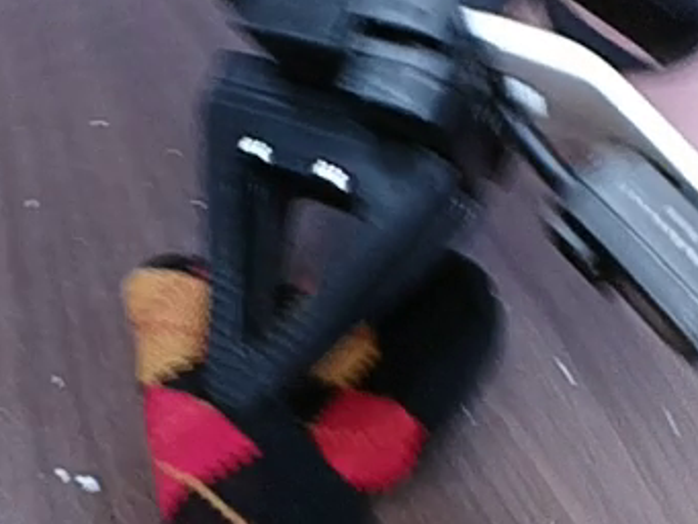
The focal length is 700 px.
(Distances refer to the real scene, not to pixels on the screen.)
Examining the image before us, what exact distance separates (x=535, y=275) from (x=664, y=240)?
12.7cm

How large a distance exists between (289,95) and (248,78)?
12mm

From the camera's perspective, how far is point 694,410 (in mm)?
241

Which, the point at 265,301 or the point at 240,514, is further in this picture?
the point at 265,301

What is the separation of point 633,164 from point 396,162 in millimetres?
53

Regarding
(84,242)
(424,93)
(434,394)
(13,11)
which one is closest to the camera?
(424,93)

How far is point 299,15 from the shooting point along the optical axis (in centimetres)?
13.8

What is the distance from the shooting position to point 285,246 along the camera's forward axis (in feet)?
0.597

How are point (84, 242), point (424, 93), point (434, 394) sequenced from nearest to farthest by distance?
point (424, 93) < point (434, 394) < point (84, 242)

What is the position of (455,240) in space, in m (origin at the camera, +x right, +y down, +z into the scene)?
(0.027, -0.005, 0.178)

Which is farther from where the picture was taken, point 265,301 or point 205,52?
point 205,52

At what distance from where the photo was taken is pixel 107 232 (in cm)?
22.1

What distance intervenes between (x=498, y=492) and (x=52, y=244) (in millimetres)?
161

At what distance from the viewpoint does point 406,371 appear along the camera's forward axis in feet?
0.650

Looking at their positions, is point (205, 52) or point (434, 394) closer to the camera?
point (434, 394)

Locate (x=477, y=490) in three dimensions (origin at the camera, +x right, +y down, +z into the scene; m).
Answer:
(0.039, 0.068, 0.199)

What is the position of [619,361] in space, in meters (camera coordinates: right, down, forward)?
(0.101, 0.037, 0.246)

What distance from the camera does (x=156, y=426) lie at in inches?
6.41

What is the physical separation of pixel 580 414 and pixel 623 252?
10.4 cm

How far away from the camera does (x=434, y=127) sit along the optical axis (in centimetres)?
13.6

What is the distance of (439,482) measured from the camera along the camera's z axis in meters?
0.197

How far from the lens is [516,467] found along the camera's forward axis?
207mm

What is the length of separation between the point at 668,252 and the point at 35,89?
0.776 ft
